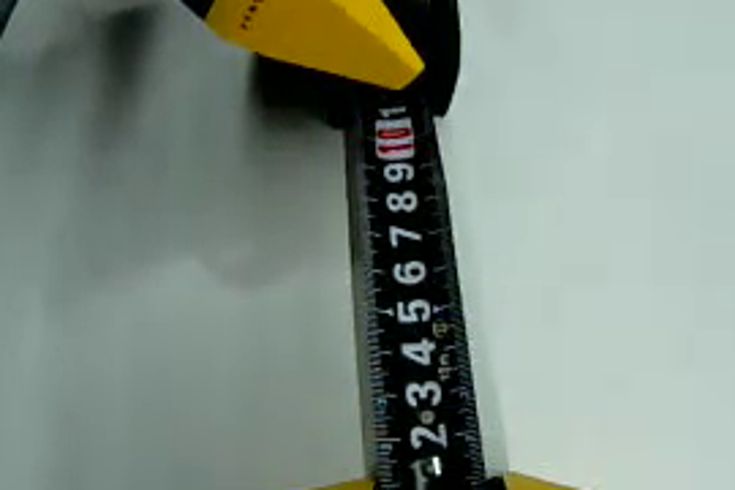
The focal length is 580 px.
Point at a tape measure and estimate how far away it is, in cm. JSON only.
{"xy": [428, 475], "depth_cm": 10.5}
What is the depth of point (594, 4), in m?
0.201
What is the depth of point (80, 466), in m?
0.127
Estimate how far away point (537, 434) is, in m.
0.132
